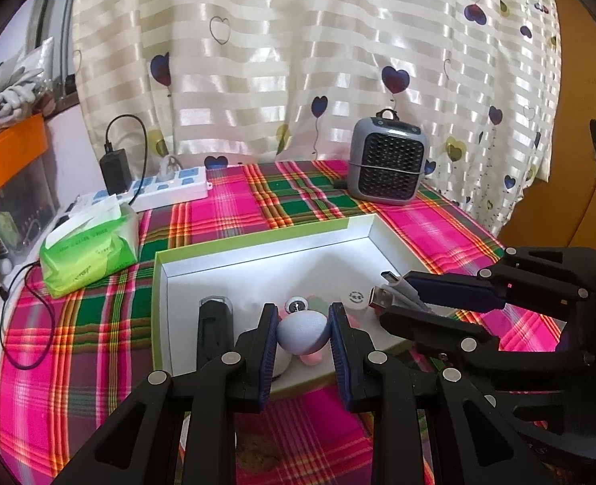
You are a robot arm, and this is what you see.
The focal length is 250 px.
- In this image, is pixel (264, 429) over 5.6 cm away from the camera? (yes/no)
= Yes.
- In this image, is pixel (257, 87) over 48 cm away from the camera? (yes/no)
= No.
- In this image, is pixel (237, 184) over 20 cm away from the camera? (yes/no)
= Yes.
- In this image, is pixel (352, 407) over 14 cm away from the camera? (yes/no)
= No.
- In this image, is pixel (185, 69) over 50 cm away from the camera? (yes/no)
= No.
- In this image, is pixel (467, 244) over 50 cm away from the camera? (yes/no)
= No.
